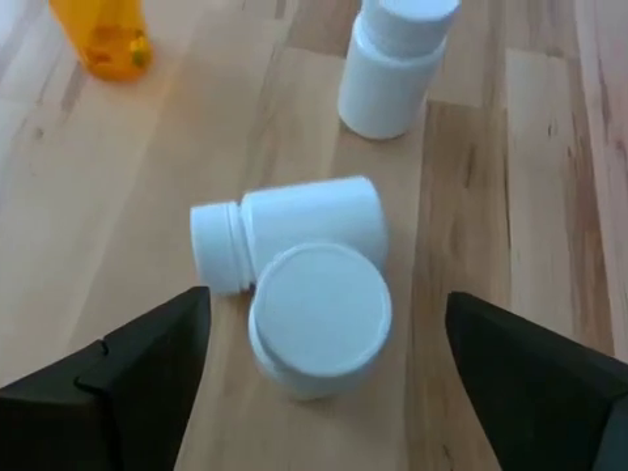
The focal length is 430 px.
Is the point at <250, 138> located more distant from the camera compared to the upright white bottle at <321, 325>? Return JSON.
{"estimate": true}

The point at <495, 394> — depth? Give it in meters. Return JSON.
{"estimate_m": 0.087}

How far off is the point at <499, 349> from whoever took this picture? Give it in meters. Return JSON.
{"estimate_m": 0.086}

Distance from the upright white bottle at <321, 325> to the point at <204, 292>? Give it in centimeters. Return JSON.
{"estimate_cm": 3.0}

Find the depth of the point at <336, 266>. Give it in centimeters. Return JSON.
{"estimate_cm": 11.2}

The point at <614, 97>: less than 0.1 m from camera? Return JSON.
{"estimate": false}

